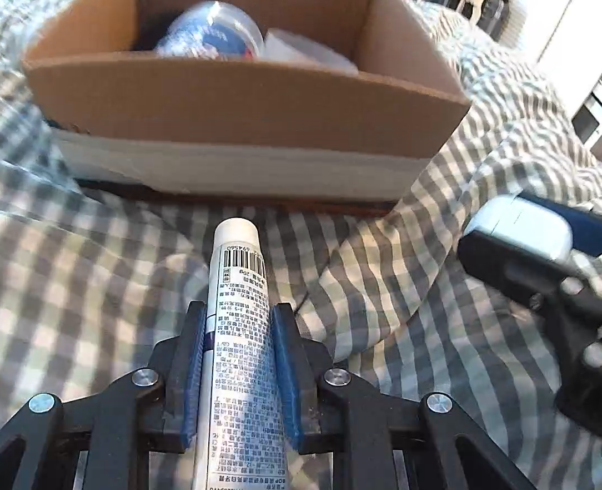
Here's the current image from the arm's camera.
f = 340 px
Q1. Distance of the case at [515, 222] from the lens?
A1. Roughly 0.127 meters

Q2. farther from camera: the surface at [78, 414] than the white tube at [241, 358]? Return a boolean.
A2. False

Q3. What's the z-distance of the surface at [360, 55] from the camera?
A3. Roughly 0.282 meters

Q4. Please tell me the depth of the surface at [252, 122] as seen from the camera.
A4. Roughly 0.143 meters

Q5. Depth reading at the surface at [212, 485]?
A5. Roughly 0.067 meters

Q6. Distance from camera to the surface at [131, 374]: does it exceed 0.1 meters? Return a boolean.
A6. False

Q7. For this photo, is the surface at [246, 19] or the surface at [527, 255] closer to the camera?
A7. The surface at [527, 255]

